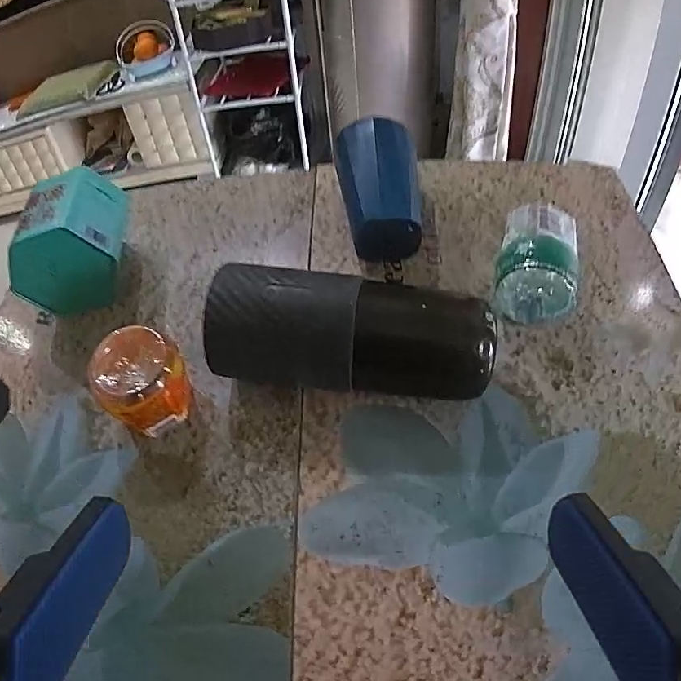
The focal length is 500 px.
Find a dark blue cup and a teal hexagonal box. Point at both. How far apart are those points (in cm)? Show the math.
Dark blue cup: pixel (375, 148), depth ≈ 39.3 cm
Teal hexagonal box: pixel (67, 243), depth ≈ 34.4 cm
Difference across the image ≈ 25.8 cm
Depth difference = 39.3 - 34.4 = 4.9 cm
Total distance = √(difference across the image² + depth difference²) = √(25.8² + 4.9²) = 26.3 cm
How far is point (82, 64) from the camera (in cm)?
153.2
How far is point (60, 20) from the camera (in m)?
1.345
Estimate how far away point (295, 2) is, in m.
1.234
